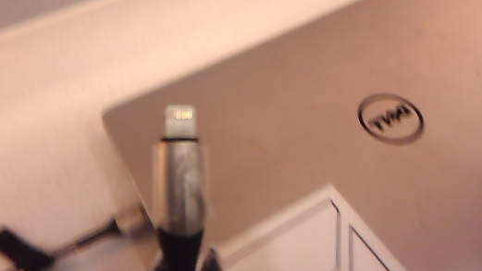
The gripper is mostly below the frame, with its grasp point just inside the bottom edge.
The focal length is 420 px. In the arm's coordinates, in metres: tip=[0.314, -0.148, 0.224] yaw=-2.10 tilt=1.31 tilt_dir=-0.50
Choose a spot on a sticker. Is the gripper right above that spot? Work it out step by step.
Sticker: pixel (313, 262)
Going straight down, the gripper lands at: (188, 264)
Offset right in the picture ~ 0.041 m
Offset up in the picture ~ 0.055 m
Picture right, in the arm's axes = (cos(yaw), sin(yaw)) = (cos(-2.10), sin(-2.10)) = (-0.505, -0.863)
Picture up, in the arm's axes = (-sin(yaw), cos(yaw)) = (0.863, -0.505)
Move = offset right * picture right + offset up * picture up = 0.041 * (-0.505, -0.863) + 0.055 * (0.863, -0.505) = (0.027, -0.063) m
New position = tip + move = (0.314, -0.148) + (0.027, -0.063) = (0.341, -0.211) m
Distance to move = sqrt(0.027**2 + (-0.063)**2) = 0.069 m
Lined up (within 0.02 m)? 0.069 >= 0.02, so no
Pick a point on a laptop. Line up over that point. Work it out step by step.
Laptop: pixel (385, 100)
Going straight down, the gripper lands at: (188, 264)
Offset right in the picture ~ 0.102 m
Offset up in the picture ~ 0.163 m
Picture right, in the arm's axes = (cos(yaw), sin(yaw)) = (cos(-2.10), sin(-2.10)) = (-0.505, -0.863)
Picture up, in the arm's axes = (-sin(yaw), cos(yaw)) = (0.863, -0.505)
Move = offset right * picture right + offset up * picture up = 0.102 * (-0.505, -0.863) + 0.163 * (0.863, -0.505) = (0.089, -0.170) m
New position = tip + move = (0.314, -0.148) + (0.089, -0.170) = (0.403, -0.318) m
Distance to move = sqrt(0.089**2 + (-0.170)**2) = 0.192 m
Lined up to begin with (within 0.02 m)? 0.192 >= 0.02, so no
